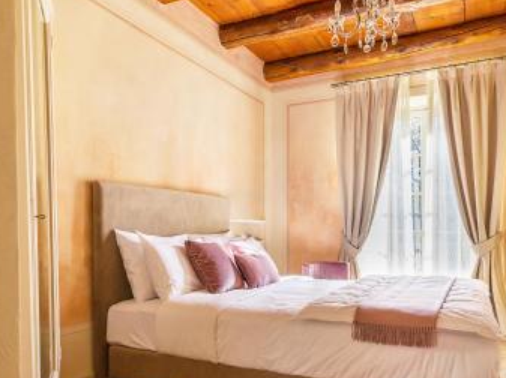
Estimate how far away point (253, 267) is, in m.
3.192
